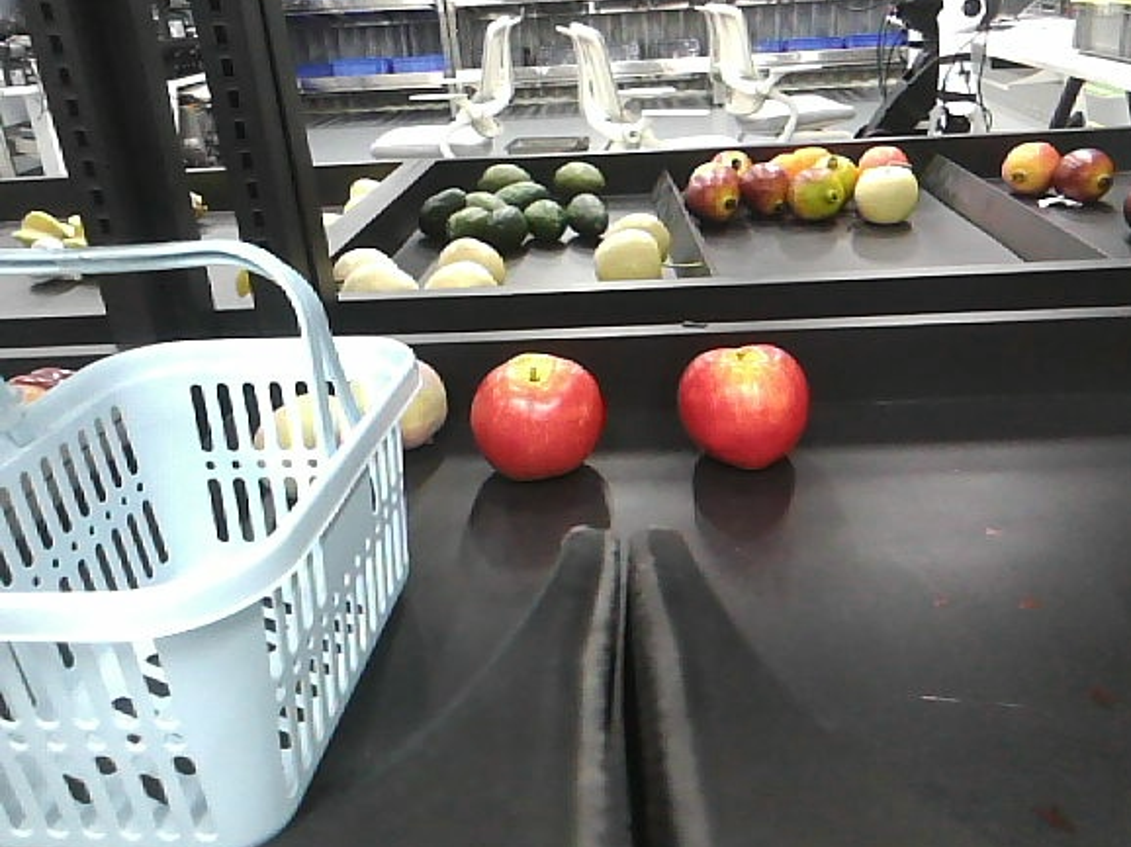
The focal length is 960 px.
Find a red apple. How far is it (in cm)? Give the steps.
Location: (740, 394)
Edges: (679, 406), (809, 406)
Apparent size = 809 - 679 = 130 px
True size ≈ 9.4 cm
Depth = focal length · true size / apparent size = 960 · 9.4 / 130 = 69.4 cm
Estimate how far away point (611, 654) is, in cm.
9.3
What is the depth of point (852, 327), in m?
0.792
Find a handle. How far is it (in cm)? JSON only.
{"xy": [92, 257], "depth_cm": 42.0}
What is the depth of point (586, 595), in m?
0.097
